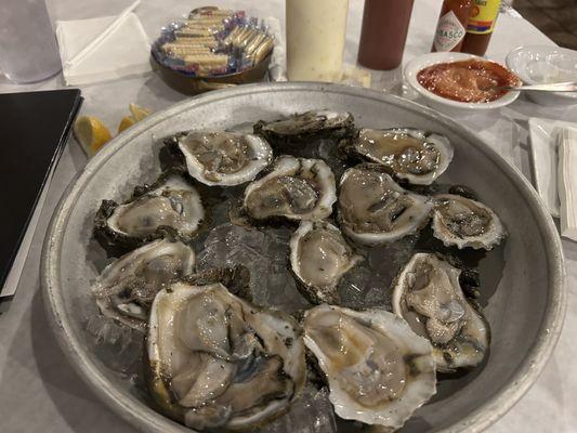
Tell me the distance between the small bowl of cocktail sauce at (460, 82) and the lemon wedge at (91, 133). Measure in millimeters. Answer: approx 330 mm
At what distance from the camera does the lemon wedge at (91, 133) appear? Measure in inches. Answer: About 24.0 in.
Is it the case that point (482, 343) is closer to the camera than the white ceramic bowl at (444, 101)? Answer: Yes.
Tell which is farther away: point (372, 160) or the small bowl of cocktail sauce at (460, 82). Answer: I'd go with the small bowl of cocktail sauce at (460, 82).
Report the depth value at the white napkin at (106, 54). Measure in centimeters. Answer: Somewhere near 73.2 cm.
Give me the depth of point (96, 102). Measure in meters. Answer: The camera is 0.693 m from point (96, 102).
